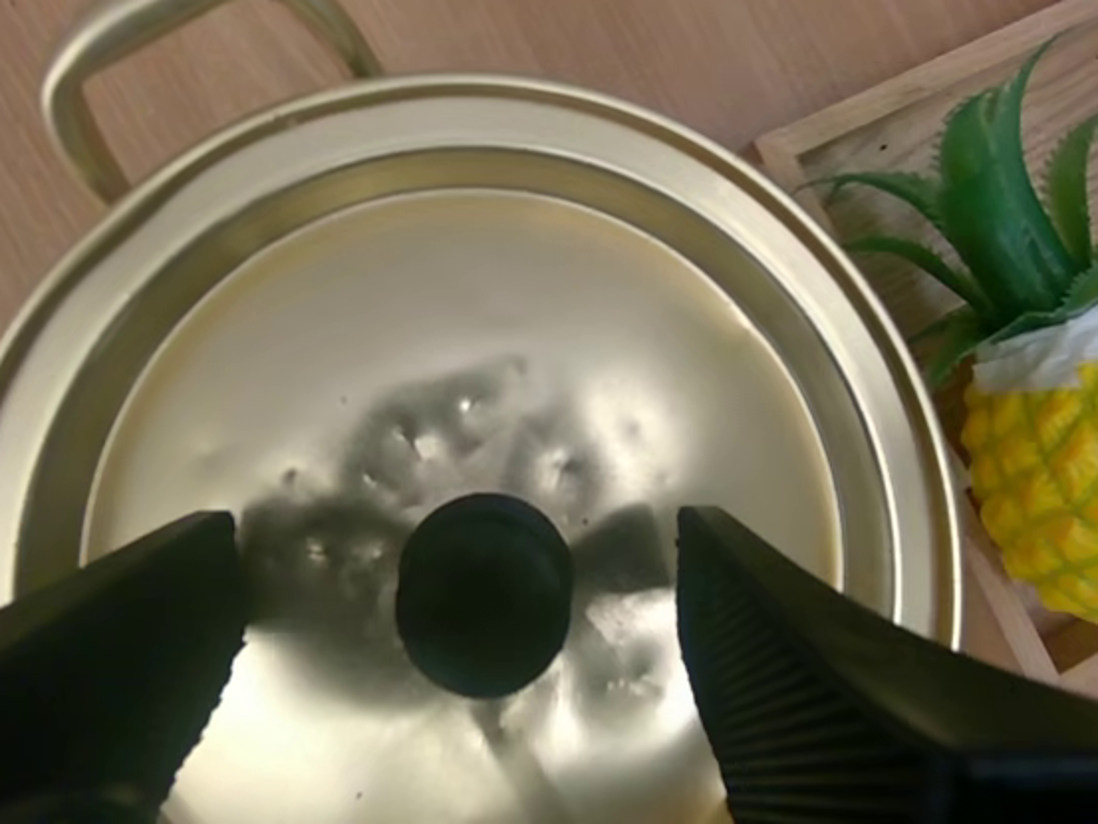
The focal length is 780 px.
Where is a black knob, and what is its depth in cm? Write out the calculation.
Location: (483, 596)
Opposite edges: (398, 589), (572, 602)
Size in pixels = √((572 - 398)² + (602 - 589)²) = 174 px
Physical size ≈ 2.4 cm
Depth = focal length × physical size / size in pixels = 780 × 2.4 / 174 = 10.8 cm
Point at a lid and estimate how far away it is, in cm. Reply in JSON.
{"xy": [489, 310], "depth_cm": 13.5}
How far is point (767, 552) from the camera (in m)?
0.10
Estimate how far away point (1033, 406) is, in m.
0.17
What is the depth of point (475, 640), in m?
0.10
